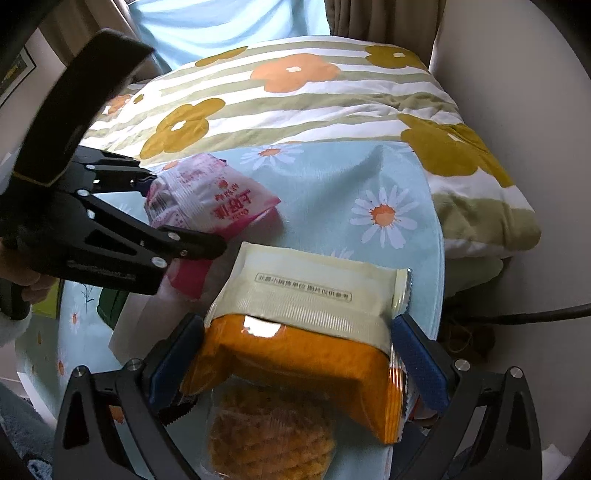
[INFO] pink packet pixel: x=210, y=195
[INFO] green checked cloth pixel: No green checked cloth in this image
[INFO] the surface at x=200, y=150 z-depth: 481 millimetres
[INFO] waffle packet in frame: 1
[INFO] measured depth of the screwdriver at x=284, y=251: Can't see any screwdriver
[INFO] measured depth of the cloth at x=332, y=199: 172 millimetres
